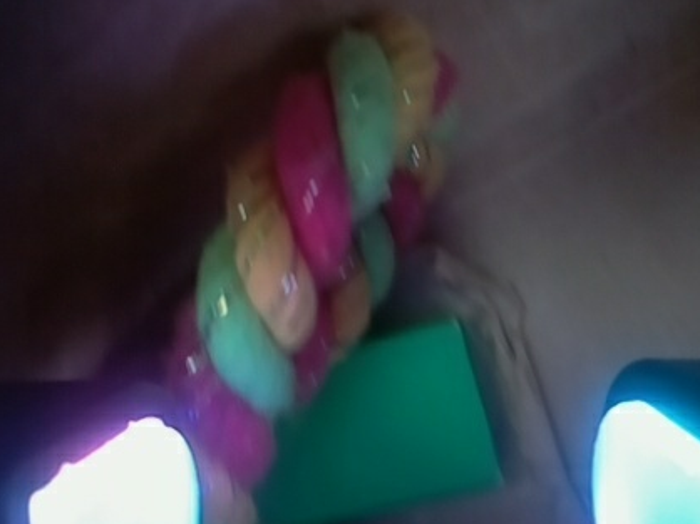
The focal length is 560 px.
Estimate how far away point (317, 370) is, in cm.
9.1
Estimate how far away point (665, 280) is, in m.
0.11
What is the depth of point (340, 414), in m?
0.10
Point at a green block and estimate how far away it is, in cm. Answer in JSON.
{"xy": [394, 434], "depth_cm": 9.7}
